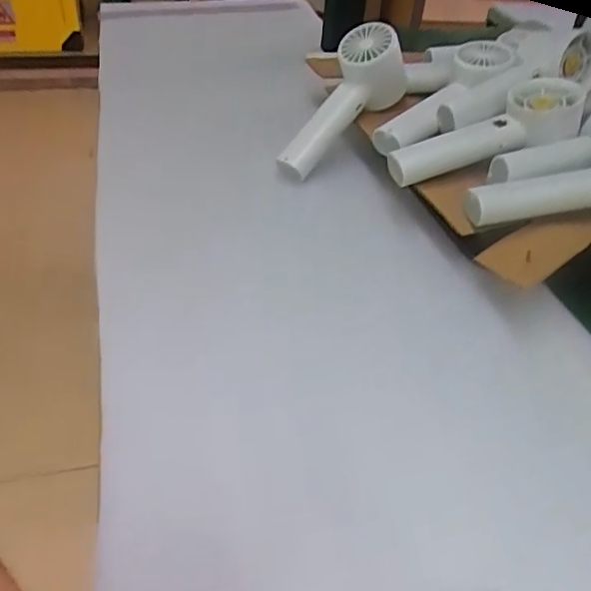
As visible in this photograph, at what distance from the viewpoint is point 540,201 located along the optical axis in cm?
40.4

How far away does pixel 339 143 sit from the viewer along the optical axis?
0.542 meters

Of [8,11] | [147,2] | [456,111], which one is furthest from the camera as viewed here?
[8,11]

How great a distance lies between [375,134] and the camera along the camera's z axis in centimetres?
49.1

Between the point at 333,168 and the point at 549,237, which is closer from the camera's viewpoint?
the point at 549,237

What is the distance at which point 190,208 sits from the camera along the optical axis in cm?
144.7

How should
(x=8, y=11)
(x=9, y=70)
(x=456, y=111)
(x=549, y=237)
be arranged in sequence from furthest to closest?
(x=9, y=70) → (x=8, y=11) → (x=456, y=111) → (x=549, y=237)

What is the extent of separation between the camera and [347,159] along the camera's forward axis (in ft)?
1.769

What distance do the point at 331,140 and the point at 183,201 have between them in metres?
0.929

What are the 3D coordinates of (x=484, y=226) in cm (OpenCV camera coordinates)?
(14.0, -5.1, 41.0)

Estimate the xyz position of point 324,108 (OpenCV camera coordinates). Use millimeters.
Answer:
(29, -185, 548)

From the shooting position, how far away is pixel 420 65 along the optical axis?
596 mm

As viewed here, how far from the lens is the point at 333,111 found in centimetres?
53.4

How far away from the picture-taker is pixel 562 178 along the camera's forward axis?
0.409 m

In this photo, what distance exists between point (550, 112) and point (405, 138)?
0.393ft

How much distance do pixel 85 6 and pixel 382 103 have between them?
3.638ft

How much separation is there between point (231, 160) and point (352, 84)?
739 millimetres

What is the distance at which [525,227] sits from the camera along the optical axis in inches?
16.04

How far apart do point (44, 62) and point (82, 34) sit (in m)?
0.229

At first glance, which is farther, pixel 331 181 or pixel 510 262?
pixel 331 181

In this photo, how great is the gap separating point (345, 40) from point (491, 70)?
0.147 m

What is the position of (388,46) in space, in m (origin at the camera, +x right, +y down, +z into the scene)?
(0.088, -0.234, 0.521)
